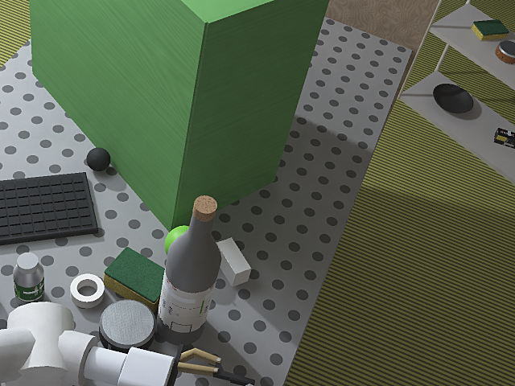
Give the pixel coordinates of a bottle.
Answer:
(28, 279)

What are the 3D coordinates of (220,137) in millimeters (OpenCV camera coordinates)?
(-58, -88, 1212)

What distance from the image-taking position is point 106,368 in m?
1.04

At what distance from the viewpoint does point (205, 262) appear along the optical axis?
3.443 ft

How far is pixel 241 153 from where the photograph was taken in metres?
1.29

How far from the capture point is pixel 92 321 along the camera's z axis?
47.01 inches

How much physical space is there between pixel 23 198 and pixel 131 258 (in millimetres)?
225

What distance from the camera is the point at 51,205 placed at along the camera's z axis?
1.30 m

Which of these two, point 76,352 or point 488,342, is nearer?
point 76,352

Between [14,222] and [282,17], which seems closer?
[282,17]

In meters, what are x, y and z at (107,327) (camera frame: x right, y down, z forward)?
(-0.224, 0.202, 1.152)

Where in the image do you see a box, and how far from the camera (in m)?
(233, 262), 1.268 m

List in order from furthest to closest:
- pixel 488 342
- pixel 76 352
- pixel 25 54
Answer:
pixel 488 342, pixel 25 54, pixel 76 352

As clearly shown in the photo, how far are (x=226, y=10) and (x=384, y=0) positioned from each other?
0.82 metres

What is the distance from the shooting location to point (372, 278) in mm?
2265

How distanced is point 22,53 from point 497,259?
156.9 cm

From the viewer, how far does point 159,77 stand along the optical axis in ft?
3.74

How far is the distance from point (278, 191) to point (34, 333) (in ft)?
1.84

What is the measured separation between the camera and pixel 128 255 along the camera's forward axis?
1.24 meters
